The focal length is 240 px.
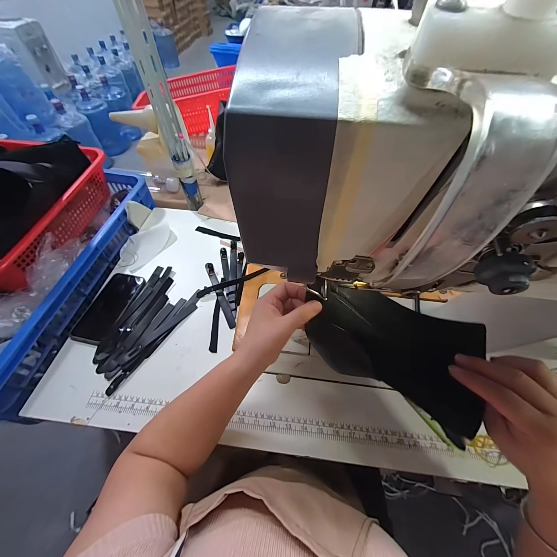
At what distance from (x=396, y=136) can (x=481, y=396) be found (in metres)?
0.261

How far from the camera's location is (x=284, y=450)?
0.371 meters

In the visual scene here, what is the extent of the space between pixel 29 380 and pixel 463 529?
1.320 m

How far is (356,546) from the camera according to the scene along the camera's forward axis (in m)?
0.226

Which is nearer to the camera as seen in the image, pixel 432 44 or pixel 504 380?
pixel 432 44

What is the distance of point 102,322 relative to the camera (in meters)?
0.549

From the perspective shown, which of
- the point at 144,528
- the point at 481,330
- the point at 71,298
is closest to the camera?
the point at 144,528

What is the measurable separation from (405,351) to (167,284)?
470mm

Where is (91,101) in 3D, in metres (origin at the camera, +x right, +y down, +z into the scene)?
(-1.444, -1.368, 1.860)

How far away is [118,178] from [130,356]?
516 mm

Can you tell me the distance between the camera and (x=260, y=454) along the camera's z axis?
1.573ft

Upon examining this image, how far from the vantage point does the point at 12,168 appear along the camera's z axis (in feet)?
1.466

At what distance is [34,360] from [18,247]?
0.688 ft

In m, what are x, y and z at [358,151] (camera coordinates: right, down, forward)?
(0.034, -0.054, 0.102)

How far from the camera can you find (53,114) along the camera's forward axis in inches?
62.60

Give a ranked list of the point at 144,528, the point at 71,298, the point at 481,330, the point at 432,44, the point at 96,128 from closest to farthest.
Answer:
1. the point at 432,44
2. the point at 144,528
3. the point at 481,330
4. the point at 71,298
5. the point at 96,128

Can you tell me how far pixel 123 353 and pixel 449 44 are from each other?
53.5cm

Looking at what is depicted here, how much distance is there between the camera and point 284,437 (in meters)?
0.378

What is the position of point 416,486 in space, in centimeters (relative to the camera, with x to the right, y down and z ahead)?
(51.0, 76.7, 88.9)

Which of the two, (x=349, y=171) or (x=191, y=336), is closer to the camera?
(x=349, y=171)

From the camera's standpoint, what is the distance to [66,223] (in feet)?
1.808

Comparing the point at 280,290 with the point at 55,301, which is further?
the point at 55,301

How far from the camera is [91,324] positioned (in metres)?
0.527
